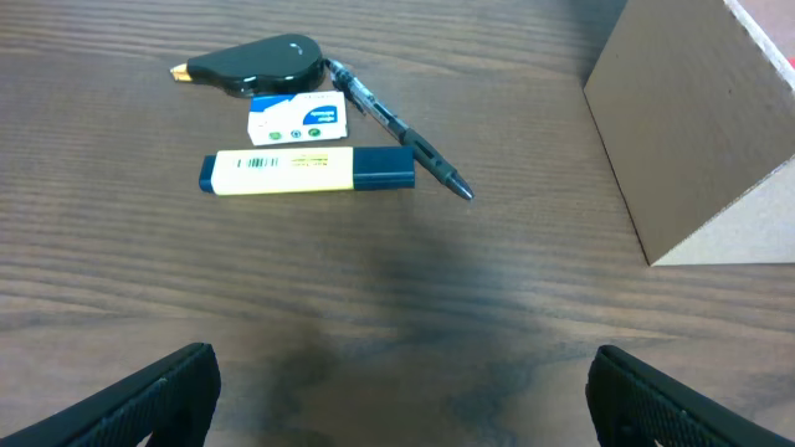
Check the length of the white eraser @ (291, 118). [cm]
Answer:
5.5 cm
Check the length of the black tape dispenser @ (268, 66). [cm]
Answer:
10.0 cm
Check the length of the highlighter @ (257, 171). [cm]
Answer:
11.5 cm
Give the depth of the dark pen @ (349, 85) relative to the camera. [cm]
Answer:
25.9 cm
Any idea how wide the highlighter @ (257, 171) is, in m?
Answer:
0.024 m
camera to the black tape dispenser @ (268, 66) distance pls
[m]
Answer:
0.253 m
